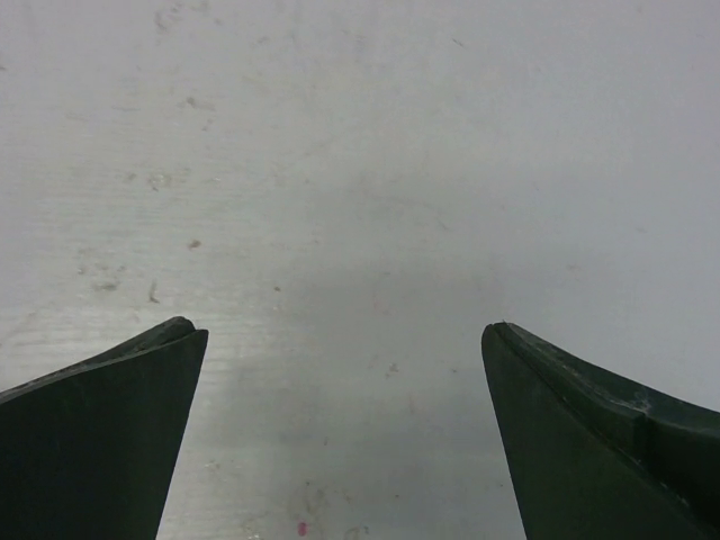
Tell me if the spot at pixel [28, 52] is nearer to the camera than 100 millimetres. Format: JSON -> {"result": false}
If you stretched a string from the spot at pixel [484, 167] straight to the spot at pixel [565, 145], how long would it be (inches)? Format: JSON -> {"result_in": 1.9}
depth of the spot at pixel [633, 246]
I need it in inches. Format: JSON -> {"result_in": 9.9}
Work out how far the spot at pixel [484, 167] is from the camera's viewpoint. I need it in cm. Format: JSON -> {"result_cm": 25.3}
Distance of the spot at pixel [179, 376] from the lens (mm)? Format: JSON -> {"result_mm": 132}
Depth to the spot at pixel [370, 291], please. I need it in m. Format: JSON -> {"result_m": 0.229}
